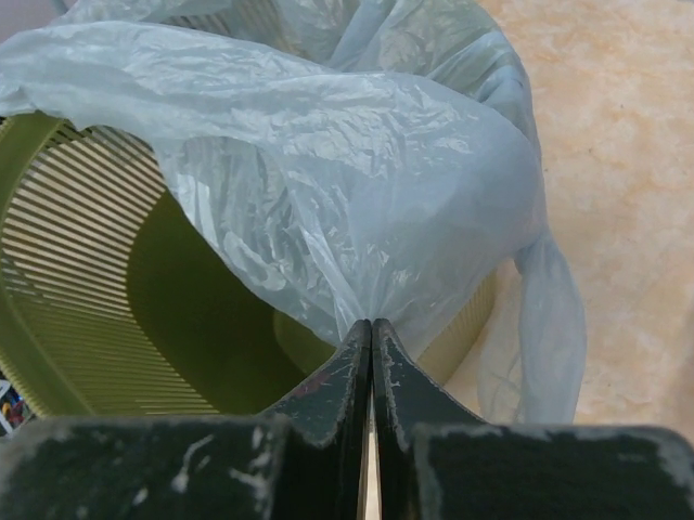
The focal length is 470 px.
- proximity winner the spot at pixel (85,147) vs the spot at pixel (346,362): spot at pixel (346,362)
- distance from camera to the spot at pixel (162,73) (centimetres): 21
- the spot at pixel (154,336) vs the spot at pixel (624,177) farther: spot at pixel (624,177)
